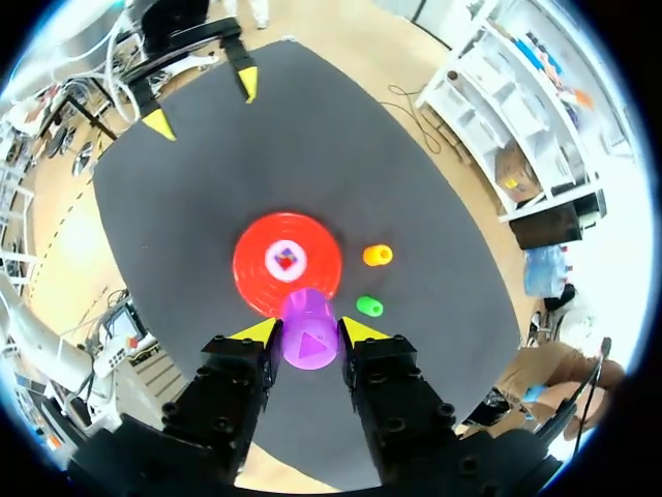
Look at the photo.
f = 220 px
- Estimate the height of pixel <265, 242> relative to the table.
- Its height is 25 mm.
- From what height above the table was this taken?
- It's 358 mm up.
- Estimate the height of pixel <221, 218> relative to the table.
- Its height is 0 mm.
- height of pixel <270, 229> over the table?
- It's 24 mm up.
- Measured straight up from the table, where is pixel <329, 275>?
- Its height is 25 mm.
